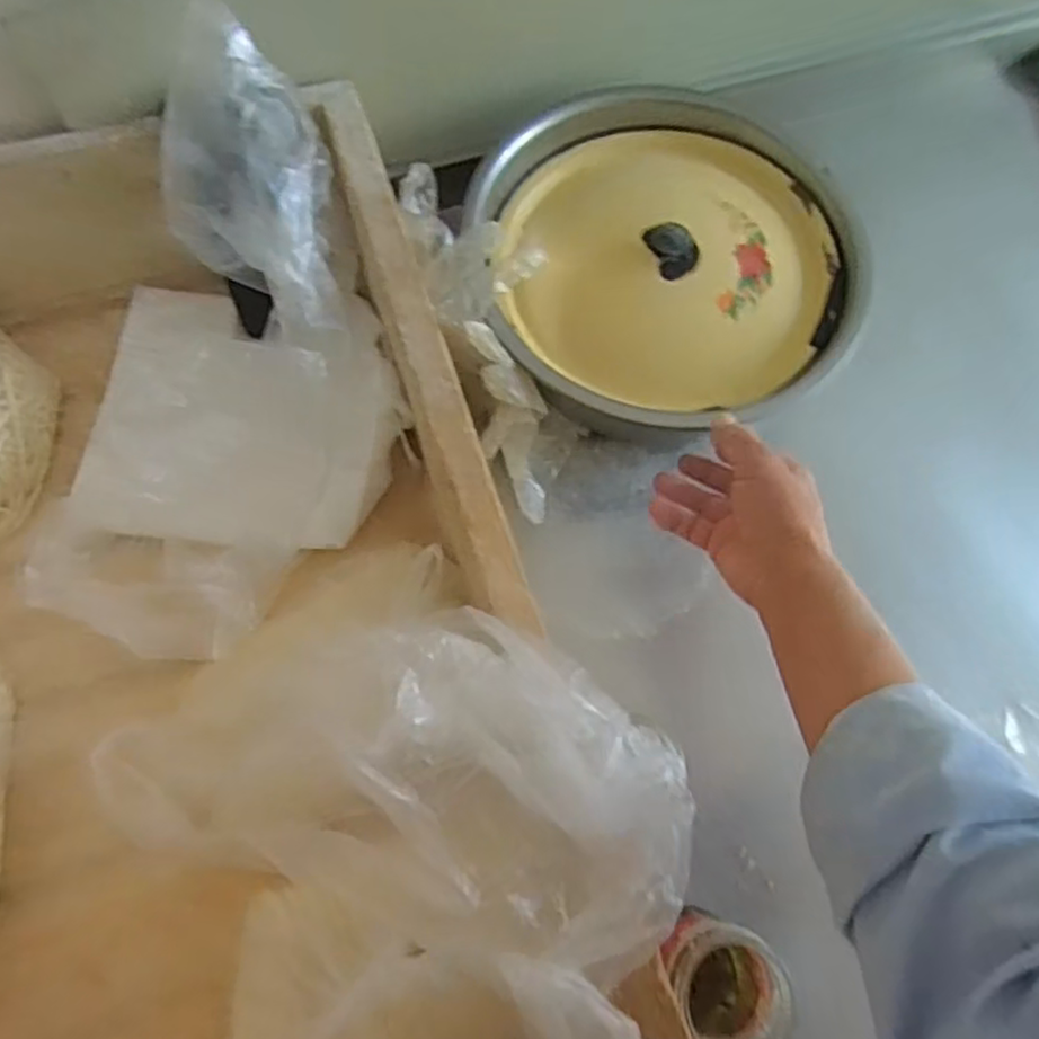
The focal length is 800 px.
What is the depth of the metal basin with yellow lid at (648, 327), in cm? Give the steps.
Edge pixels: (464, 228), (855, 228)
True span ≈ 30.4 cm
Span in the image = 855 - 464 = 391 px
Depth = focal length * true span / span in the image = 800 * 30.4 / 391 = 62.2 cm
